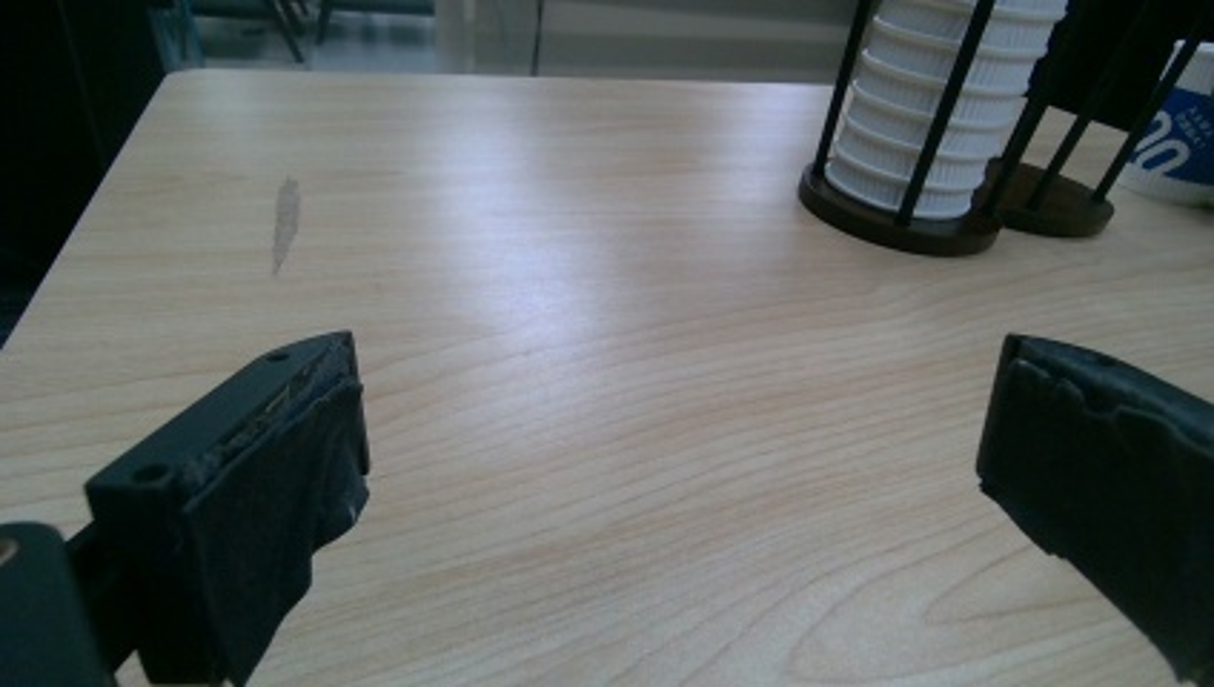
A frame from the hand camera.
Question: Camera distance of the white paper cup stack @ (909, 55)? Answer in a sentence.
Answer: The white paper cup stack @ (909, 55) is at a depth of 287 millimeters.

